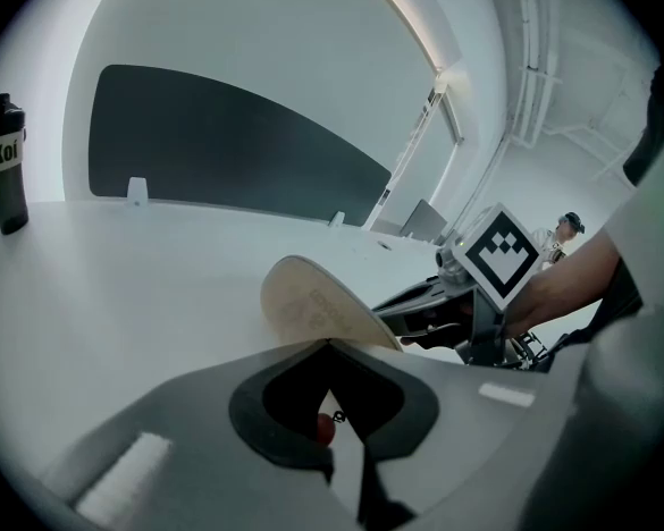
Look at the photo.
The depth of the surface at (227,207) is 13.7 in.
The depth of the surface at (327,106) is 17.0 in.
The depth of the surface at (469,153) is 44.8 in.
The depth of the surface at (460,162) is 48.0 in.
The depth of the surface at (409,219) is 35.1 in.
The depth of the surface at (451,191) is 52.9 in.
